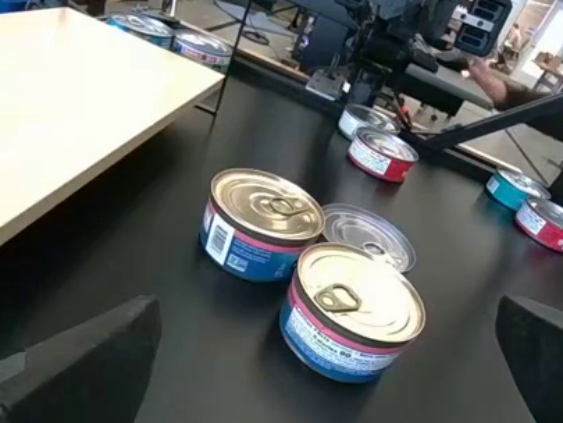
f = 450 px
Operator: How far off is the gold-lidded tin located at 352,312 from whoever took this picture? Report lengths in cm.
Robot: 27.2cm
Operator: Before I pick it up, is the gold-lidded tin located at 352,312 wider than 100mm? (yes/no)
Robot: no
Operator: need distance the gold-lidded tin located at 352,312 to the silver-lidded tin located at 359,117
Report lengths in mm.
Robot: 432mm
